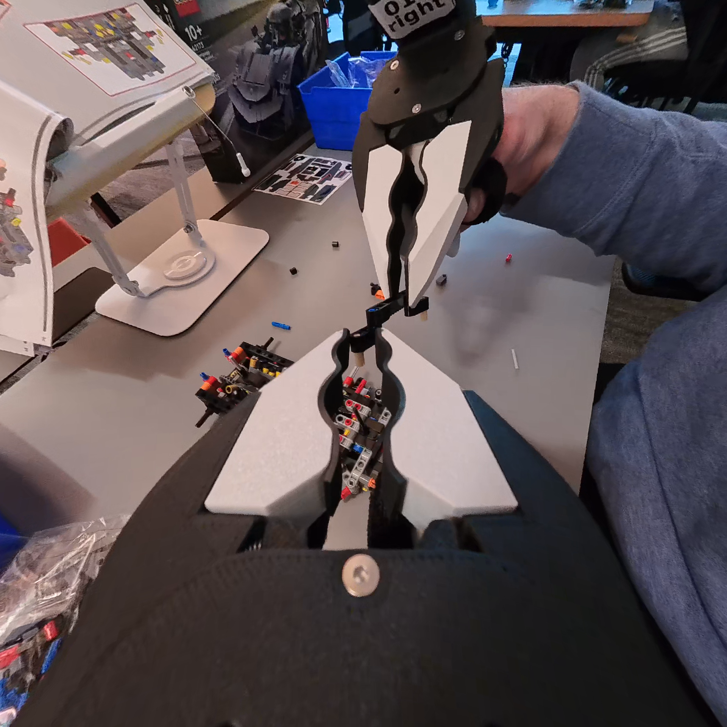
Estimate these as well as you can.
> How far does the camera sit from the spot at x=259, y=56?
It's about 21.0 in away.
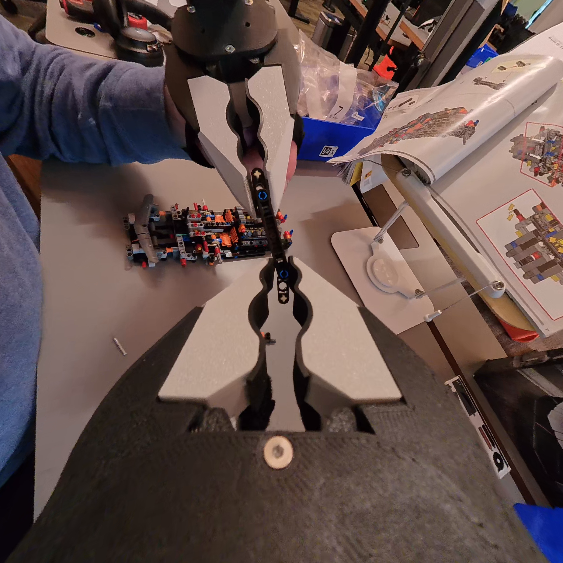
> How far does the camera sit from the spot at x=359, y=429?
It's about 2.3 in away.
